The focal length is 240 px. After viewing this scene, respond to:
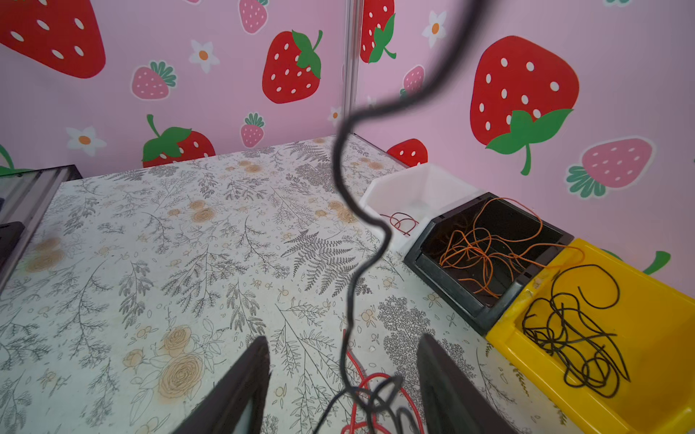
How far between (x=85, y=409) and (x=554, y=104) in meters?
0.677

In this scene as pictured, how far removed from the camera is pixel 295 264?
0.362 metres

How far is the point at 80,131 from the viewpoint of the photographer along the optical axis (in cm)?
53.0

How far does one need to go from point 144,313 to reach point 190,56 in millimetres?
540

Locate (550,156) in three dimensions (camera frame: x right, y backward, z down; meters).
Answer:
(0.347, -0.407, -0.086)

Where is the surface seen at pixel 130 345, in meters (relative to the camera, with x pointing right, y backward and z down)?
(-0.229, -0.262, 0.136)

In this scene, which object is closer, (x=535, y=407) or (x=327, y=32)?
(x=535, y=407)

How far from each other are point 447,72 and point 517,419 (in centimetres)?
55.5

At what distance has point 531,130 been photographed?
42.2 centimetres

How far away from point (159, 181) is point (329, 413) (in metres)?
0.536

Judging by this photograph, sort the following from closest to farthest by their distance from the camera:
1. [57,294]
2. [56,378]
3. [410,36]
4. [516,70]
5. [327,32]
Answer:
[56,378] < [57,294] < [516,70] < [410,36] < [327,32]

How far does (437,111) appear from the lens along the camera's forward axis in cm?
56.8

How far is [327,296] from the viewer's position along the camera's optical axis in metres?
0.321

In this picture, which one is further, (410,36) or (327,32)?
(327,32)

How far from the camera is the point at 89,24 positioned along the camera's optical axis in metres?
0.465

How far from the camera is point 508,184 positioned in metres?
0.473

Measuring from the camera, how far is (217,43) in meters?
0.579
